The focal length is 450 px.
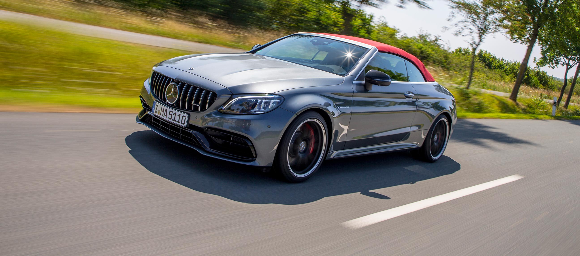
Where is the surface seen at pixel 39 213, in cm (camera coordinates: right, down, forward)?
(-156, 53, 278)

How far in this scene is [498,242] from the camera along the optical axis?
142 inches

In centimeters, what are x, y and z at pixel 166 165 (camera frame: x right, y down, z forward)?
(-110, 33, 398)

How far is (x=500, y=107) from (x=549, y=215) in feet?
62.6

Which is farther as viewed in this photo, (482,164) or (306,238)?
(482,164)

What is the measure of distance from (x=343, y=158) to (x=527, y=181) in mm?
2923

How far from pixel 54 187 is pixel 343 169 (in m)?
2.92

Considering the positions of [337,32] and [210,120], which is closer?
[210,120]

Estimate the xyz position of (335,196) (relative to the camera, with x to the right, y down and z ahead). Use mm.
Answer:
(418, 622, 4090)

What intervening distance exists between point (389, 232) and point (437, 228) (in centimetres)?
52

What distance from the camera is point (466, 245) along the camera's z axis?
346cm

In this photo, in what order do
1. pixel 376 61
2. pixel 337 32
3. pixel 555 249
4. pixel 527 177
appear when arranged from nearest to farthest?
pixel 555 249 → pixel 376 61 → pixel 527 177 → pixel 337 32

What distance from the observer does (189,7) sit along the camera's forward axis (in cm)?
1719

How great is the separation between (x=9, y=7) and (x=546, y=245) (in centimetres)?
1206

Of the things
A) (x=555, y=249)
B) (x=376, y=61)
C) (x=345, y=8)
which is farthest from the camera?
(x=345, y=8)

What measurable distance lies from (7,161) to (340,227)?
2.68 metres

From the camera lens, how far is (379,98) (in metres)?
4.77

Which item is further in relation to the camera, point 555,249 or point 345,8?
point 345,8

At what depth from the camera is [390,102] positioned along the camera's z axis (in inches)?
195

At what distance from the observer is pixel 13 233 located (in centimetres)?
245

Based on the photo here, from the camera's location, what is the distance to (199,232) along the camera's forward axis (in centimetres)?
291

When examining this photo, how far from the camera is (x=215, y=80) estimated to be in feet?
12.5

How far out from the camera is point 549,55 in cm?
3500
